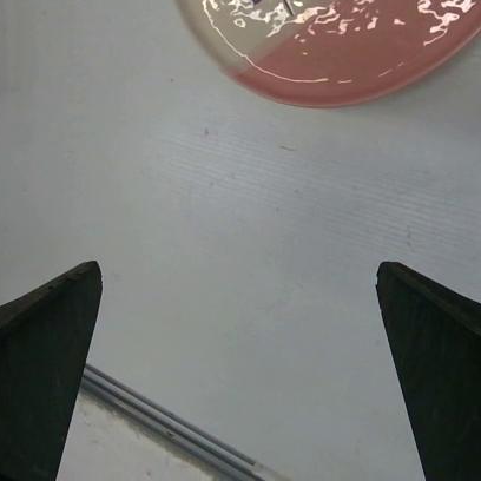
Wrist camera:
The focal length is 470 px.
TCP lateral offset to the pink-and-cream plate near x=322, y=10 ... right 48mm
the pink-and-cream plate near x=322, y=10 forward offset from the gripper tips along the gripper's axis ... 172mm
